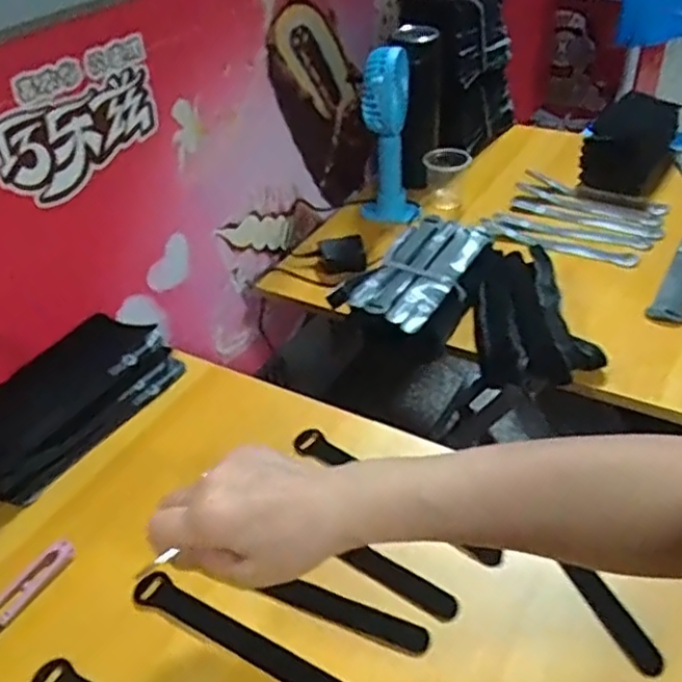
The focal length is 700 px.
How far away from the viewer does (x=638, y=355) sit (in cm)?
72.6

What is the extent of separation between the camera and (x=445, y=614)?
477 mm

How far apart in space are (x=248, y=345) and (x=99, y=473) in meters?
0.38

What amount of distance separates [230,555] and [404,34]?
2.453 feet

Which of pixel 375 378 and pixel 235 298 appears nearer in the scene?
pixel 235 298

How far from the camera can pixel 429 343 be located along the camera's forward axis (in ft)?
2.53

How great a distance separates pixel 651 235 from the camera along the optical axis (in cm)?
92.5

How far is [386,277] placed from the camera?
790mm

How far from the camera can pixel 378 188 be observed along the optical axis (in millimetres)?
987

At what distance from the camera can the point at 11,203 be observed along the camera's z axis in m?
0.59

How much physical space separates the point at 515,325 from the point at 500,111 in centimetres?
53.1

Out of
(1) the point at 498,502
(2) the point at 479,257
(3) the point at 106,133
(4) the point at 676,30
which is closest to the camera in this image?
(1) the point at 498,502

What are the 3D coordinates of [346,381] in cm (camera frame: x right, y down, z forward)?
(0.9, 6.1, 106.4)

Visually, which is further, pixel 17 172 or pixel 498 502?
pixel 17 172

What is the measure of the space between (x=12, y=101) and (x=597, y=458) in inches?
20.13

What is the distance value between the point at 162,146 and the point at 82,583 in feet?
1.40

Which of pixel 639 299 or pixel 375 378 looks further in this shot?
pixel 375 378

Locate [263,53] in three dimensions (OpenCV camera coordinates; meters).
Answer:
(-0.087, -0.323, 0.790)

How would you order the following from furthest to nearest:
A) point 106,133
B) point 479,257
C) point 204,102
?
point 479,257 → point 204,102 → point 106,133

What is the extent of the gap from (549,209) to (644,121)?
0.21m

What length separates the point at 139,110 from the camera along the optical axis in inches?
26.42

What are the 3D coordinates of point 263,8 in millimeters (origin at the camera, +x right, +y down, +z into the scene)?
(-84, -362, 766)

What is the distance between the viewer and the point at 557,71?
165.5cm
